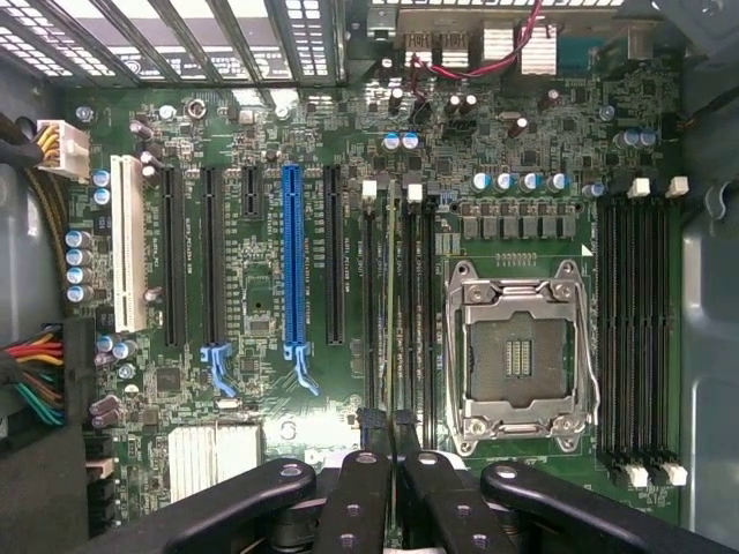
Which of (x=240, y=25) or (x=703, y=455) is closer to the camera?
(x=240, y=25)

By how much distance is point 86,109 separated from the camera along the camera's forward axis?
0.755 feet

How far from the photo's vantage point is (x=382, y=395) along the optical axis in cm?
23.7

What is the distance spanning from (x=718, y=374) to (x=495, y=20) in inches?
8.06

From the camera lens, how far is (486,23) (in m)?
0.208

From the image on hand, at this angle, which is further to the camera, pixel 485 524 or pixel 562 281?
pixel 562 281

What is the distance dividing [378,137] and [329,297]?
8.7 centimetres

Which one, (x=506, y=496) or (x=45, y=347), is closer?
(x=506, y=496)

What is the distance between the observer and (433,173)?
23.8cm

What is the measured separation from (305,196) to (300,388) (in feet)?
0.328

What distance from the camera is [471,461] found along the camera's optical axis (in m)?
0.242

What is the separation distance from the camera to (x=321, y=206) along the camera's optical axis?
0.237 m

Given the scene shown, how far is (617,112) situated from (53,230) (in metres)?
0.299

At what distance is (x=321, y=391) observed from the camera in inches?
9.40

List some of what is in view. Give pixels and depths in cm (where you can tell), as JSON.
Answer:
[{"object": "white latches", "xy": [370, 189], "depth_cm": 21.9}, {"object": "ram", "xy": [390, 312]}, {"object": "empty processor socket", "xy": [520, 359], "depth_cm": 23.9}]

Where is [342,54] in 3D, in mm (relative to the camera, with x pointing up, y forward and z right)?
(102, 203, -12)

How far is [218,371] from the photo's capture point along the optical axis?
226 millimetres

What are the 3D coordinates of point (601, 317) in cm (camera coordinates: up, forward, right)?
(-1.9, 24.0, 12.4)
